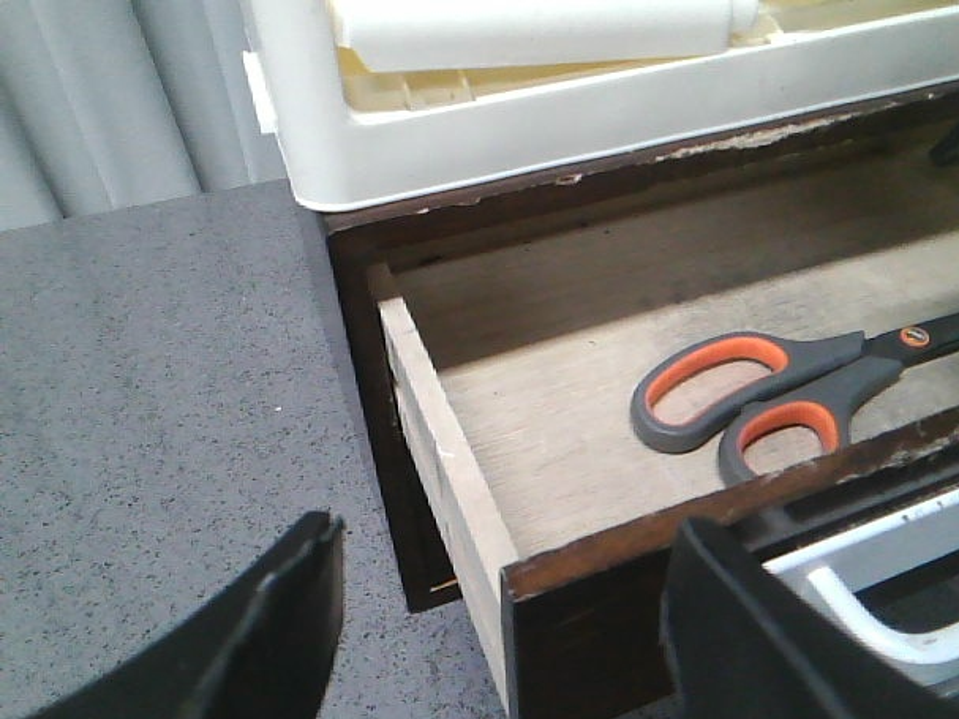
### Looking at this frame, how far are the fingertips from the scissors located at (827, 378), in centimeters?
21.3 cm.

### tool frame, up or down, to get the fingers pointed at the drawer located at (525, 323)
It's down in the gripper's frame.

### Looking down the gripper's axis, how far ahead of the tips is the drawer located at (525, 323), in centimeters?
22.3 cm along the approach axis.

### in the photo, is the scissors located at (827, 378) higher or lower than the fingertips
The scissors located at (827, 378) is higher in the photo.

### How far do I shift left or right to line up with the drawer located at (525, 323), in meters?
0.012 m right or so.

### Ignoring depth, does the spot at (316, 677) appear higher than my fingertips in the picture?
No.

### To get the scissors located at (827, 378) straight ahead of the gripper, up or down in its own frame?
It's down in the gripper's frame.

